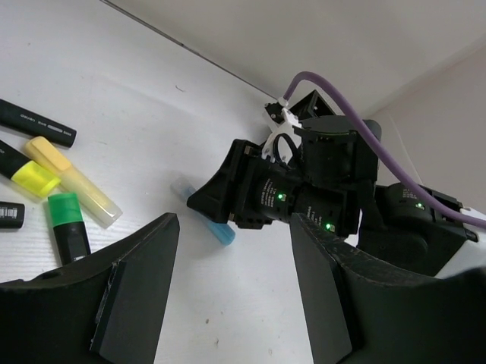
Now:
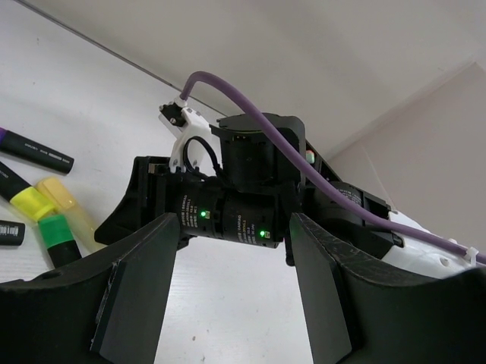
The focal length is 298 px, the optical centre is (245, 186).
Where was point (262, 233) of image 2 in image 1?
moved
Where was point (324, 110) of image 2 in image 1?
[349, 73]
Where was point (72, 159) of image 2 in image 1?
[74, 131]
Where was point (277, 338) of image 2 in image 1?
[293, 318]
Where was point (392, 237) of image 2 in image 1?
moved
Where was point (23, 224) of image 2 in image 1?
[22, 205]
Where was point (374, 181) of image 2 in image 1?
[399, 152]
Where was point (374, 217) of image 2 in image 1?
moved
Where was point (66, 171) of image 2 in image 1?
[69, 144]
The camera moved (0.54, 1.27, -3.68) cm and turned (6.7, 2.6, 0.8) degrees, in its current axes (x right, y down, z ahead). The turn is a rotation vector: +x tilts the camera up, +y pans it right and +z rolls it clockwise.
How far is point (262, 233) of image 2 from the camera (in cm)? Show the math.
Match in image 1: it moved, so can't triangulate
Depth by eye ≈ 25.5 cm
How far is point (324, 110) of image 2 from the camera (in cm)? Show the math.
Match in image 1: (349, 73)
Lens distortion: small
Without the rotation = (349, 73) rotated by (-6.7, -2.6, -0.8) degrees = (329, 111)
Disparity in x = 329 − 324 = 5 px, too small to triangulate
Depth by eye ≈ 82.0 cm
